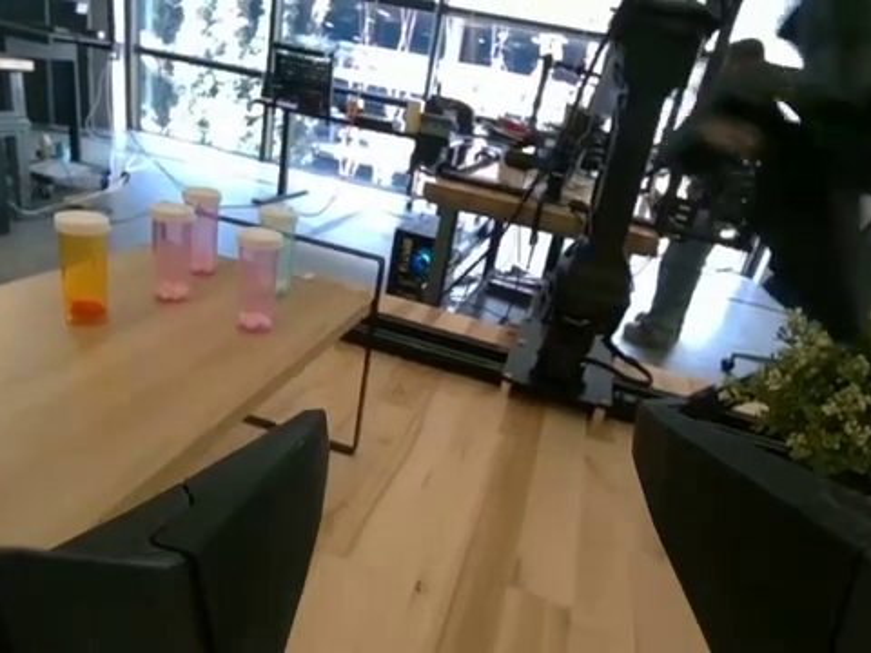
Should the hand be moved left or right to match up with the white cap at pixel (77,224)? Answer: Left, no doubt.
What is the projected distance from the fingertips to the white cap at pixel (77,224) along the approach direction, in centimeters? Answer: 22.2 cm along the approach axis.
